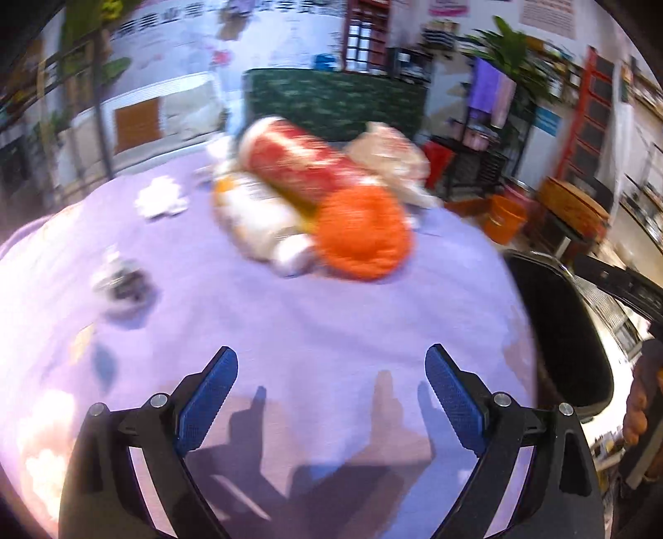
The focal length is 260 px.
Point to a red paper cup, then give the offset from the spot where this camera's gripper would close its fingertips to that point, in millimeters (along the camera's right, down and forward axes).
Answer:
(298, 162), offset (-35, -154, 109)

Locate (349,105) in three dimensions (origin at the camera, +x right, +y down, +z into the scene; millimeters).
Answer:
(154, -1657, 2019)

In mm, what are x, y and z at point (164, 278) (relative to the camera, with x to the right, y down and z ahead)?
(-160, -1, 204)

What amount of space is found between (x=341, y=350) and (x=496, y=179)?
2.23 metres

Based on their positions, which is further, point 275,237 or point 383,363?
point 275,237

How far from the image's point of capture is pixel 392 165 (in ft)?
0.76

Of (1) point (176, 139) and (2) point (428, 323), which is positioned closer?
(2) point (428, 323)

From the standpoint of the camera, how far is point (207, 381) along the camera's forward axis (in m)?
0.08

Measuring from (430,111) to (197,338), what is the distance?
10.316ft

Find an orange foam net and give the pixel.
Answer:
[363,236]

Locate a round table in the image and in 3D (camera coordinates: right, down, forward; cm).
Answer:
[290,332], at (-2.9, 3.6, 17.2)

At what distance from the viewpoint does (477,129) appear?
1207 mm

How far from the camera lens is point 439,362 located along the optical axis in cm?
9.8

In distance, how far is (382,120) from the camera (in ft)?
7.36

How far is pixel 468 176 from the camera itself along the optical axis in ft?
5.11

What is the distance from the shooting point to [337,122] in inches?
82.63

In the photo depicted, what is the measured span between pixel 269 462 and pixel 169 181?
354 mm

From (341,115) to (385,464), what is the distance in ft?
8.42

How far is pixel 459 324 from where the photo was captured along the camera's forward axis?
0.18 m

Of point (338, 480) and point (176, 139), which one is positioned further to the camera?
point (176, 139)
